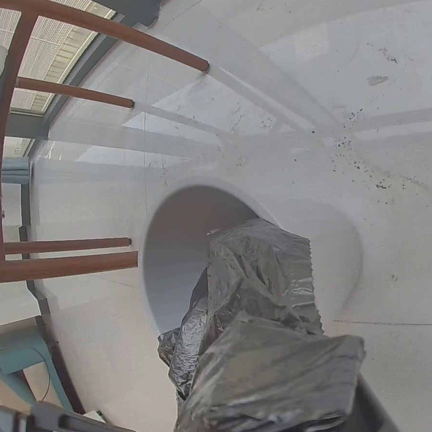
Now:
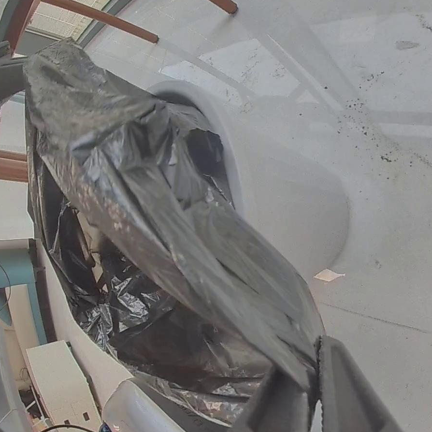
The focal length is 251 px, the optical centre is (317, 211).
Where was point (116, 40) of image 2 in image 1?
[89, 106]
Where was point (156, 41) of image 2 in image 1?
[132, 106]
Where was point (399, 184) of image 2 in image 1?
[397, 206]
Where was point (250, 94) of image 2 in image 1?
[242, 147]
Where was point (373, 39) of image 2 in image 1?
[346, 79]
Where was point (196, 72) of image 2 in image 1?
[183, 132]
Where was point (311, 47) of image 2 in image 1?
[290, 95]
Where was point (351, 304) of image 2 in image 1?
[378, 316]
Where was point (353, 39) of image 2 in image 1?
[328, 82]
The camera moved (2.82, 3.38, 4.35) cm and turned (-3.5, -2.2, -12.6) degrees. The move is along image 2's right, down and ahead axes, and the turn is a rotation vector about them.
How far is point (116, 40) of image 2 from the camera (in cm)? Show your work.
Match in image 1: (89, 106)
Lens distortion: too large to triangulate
Depth by eye: about 75.8 cm
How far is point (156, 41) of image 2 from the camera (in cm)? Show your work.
Match in image 1: (132, 106)
Lens distortion: too large to triangulate
Depth by eye: about 58.8 cm
